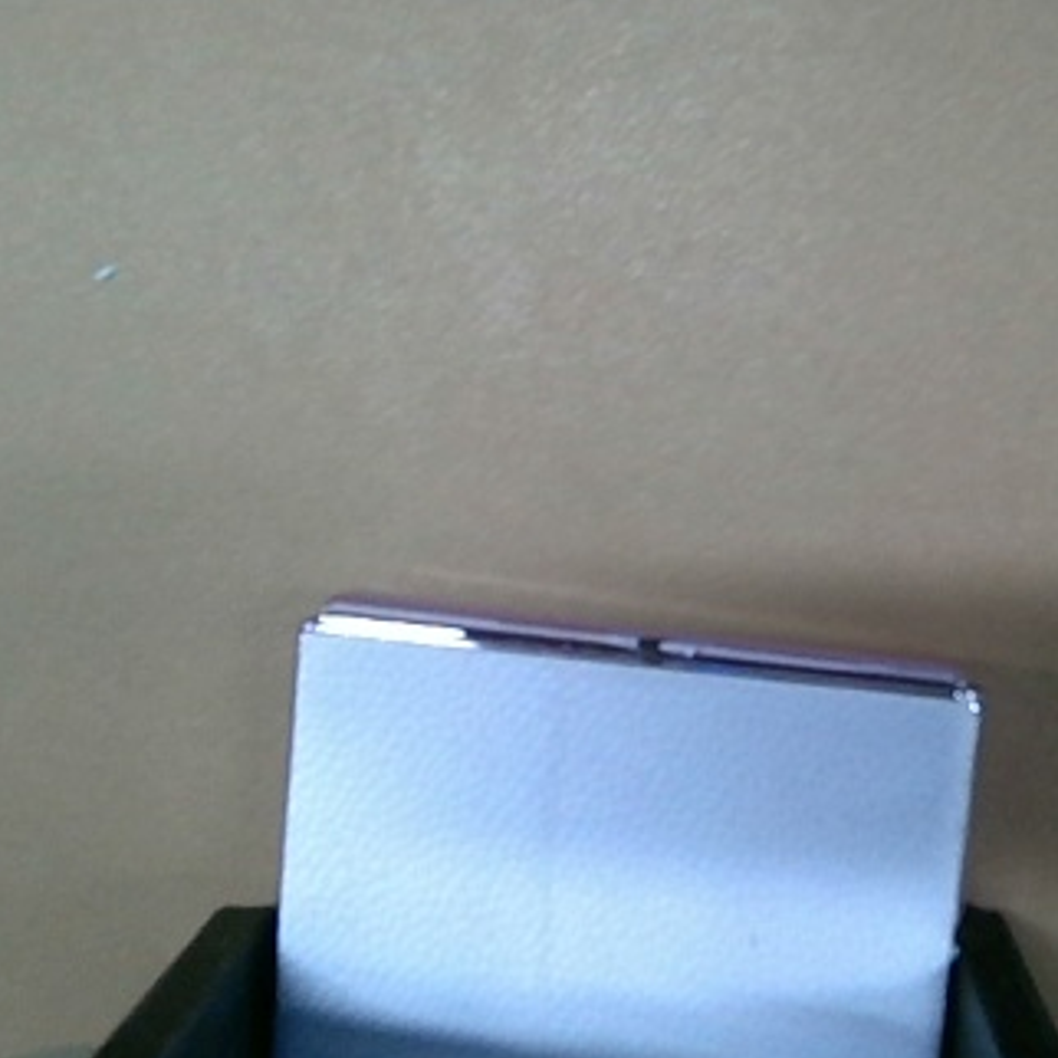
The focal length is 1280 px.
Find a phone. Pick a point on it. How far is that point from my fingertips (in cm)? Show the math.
Where the fingertips would meet: at (621, 957), depth ≈ 16.4 cm
Phone: at (619, 892), depth ≈ 13.3 cm
Forward = object depth - fingertip depth = 13.3 - 16.4 = -3.1 cm
Right of the fingertips ≈ 0.2 cm
Down from the fingertips ≈ -1.8 cm
Straight-line distance = √(forward² + right² + down²) = √((-3.1)² + 0.2² + (-1.8)²) = 3.6 cm
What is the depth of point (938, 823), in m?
0.13
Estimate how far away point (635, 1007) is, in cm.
13.2
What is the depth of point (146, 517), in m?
0.16
